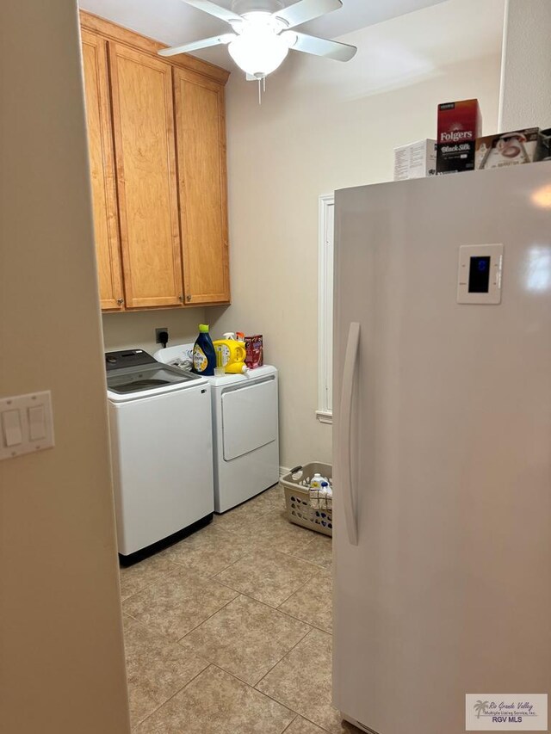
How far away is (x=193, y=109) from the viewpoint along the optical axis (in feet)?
10.0

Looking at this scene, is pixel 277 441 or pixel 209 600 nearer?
pixel 209 600

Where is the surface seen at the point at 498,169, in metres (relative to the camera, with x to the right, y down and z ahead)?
(0.51, -0.45, 1.10)

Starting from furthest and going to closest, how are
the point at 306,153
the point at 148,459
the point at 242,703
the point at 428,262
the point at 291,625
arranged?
the point at 306,153, the point at 148,459, the point at 291,625, the point at 242,703, the point at 428,262

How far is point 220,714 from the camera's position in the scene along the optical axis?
1.66 m

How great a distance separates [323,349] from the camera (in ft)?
10.4

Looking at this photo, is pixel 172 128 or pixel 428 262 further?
pixel 172 128

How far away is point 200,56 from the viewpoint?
2.98m

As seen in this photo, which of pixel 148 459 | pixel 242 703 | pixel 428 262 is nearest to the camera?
pixel 428 262

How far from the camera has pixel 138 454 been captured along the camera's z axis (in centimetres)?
246

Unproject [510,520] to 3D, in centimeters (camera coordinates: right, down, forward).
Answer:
(57, 37, 117)

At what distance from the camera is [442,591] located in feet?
4.23

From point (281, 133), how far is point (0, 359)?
277cm

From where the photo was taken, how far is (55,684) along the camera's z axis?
100 cm

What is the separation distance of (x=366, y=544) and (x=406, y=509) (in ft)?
0.61

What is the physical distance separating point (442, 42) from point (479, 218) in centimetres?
191

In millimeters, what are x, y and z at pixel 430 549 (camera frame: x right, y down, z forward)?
(415, 490, 1297)

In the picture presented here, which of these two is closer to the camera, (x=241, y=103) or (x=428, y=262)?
(x=428, y=262)

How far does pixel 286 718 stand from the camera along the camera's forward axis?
1637 millimetres

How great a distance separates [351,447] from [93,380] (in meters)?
0.74

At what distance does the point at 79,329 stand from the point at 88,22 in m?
2.27

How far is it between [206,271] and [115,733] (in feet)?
8.72

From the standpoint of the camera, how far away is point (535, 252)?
1.08 meters
